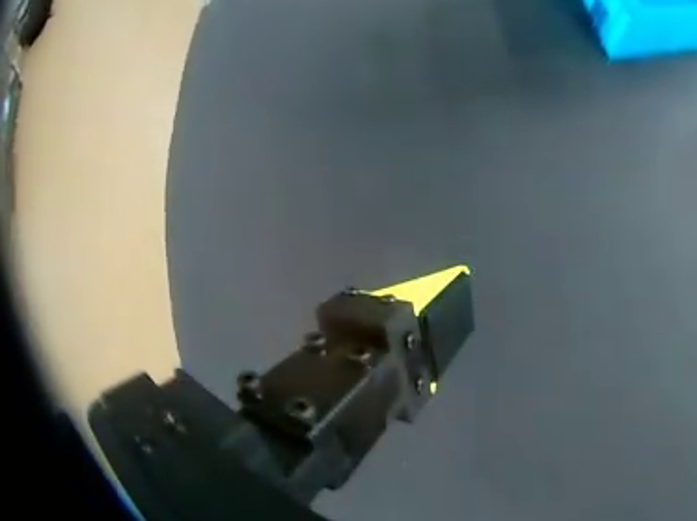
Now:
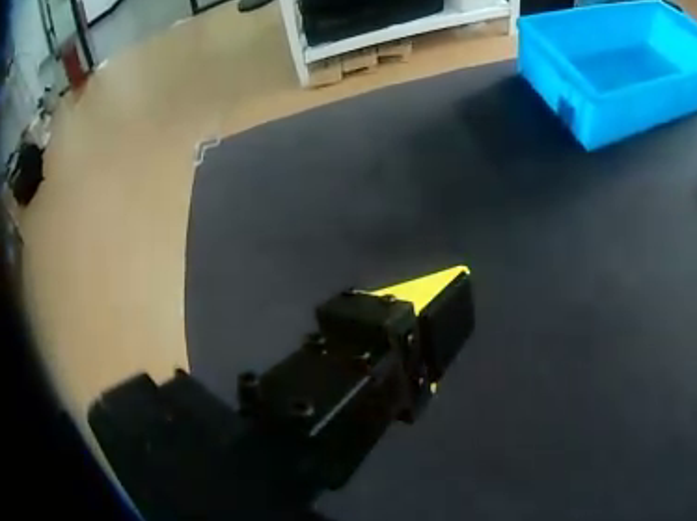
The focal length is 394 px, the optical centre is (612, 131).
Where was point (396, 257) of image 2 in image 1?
[393, 133]
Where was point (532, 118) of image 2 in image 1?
[563, 8]
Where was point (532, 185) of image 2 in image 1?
[548, 83]
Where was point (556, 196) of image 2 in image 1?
[569, 101]
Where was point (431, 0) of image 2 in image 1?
out of view
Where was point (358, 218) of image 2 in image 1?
[363, 84]
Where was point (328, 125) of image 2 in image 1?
out of view
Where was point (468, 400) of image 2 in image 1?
hidden
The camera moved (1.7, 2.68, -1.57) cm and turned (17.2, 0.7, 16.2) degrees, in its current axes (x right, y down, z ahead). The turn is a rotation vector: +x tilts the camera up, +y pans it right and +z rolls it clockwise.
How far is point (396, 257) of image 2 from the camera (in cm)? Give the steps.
Match in image 1: (393, 133)
Lens distortion: too large to triangulate
Depth ≈ 26.1 cm
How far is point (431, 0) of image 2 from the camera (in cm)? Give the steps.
Match in image 1: out of view, so can't triangulate
Depth ≈ 163.1 cm
